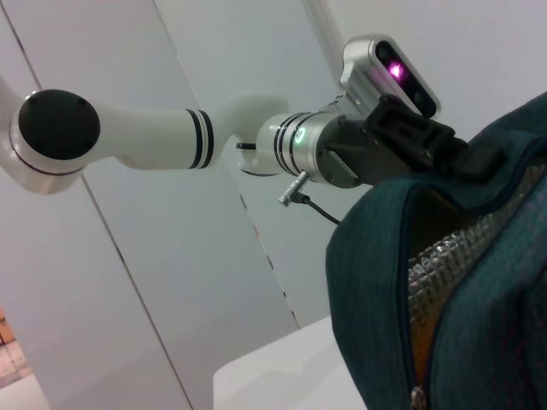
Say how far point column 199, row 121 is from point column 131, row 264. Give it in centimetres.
roughly 105.4 cm
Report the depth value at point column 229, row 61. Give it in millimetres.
roughly 1385 mm
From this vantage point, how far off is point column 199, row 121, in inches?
roughly 19.4 in
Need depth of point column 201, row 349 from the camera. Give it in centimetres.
roughly 145.9 cm
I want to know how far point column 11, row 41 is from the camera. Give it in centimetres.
roughly 140.6 cm
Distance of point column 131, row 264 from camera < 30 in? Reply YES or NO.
NO
